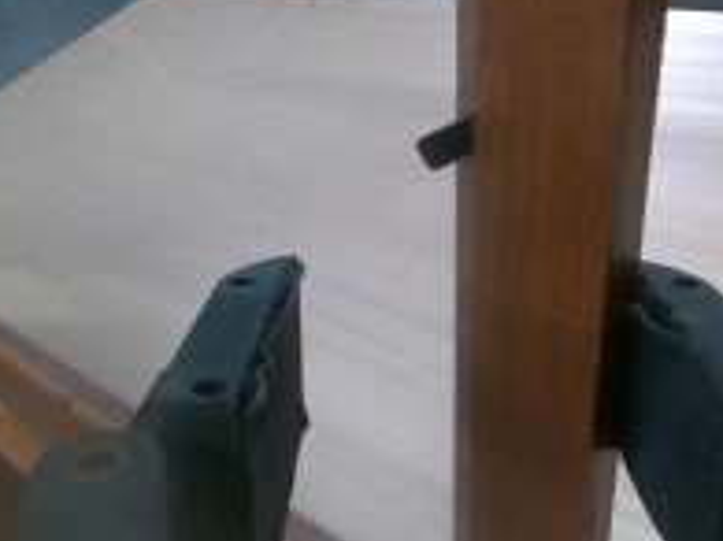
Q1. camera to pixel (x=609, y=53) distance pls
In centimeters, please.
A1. Looking through the camera, pixel (x=609, y=53) is about 7.2 centimeters away.

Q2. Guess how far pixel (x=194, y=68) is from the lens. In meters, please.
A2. Pixel (x=194, y=68) sits 0.128 meters from the camera.

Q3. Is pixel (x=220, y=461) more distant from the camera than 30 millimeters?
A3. Yes.

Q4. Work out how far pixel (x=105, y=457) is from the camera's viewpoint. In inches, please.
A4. In camera coordinates, pixel (x=105, y=457) has a depth of 2.6 inches.

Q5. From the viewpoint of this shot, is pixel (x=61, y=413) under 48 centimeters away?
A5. Yes.

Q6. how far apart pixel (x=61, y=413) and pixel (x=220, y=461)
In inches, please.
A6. The 3D distance between pixel (x=61, y=413) and pixel (x=220, y=461) comes to 6.4 inches.

